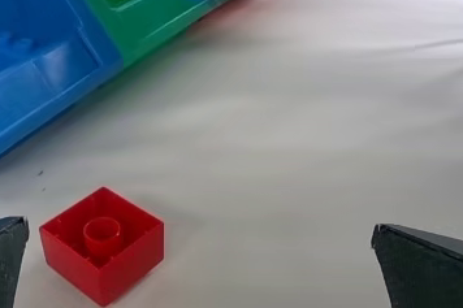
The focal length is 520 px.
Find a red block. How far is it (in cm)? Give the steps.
Pixel: (102, 242)
Opposite edges: (65, 277), (138, 208)
Size in the image = sqrt((138 - 65)^2 + (277 - 208)^2) = 100 px
Real size: about 3.6 cm
Distance = focal length * real size / size in the image = 520 * 3.6 / 100 = 18.7 cm
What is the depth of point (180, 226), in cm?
20.8
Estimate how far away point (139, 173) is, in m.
0.238
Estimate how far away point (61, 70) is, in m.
0.237
